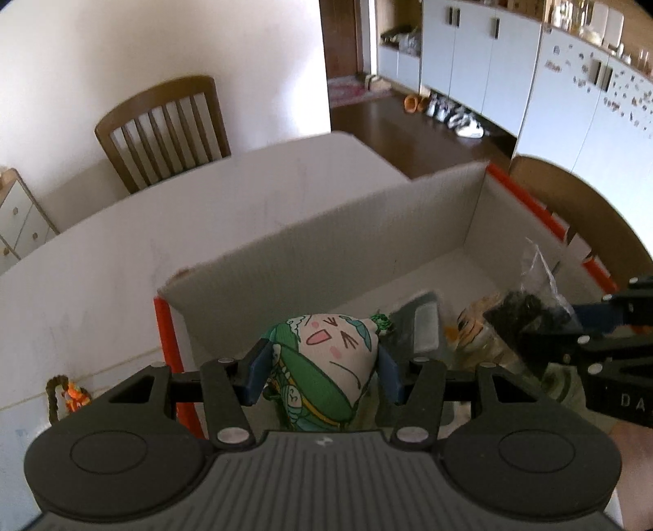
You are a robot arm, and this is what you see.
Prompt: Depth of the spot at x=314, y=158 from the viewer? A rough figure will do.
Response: ~429 millimeters.

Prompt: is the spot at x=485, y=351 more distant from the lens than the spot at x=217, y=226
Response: No.

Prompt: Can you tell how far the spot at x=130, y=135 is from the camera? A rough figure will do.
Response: ~854 millimeters.

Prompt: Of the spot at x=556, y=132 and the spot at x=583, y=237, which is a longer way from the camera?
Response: The spot at x=556, y=132.

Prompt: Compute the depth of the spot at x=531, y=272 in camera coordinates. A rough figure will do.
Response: ~155 millimeters.

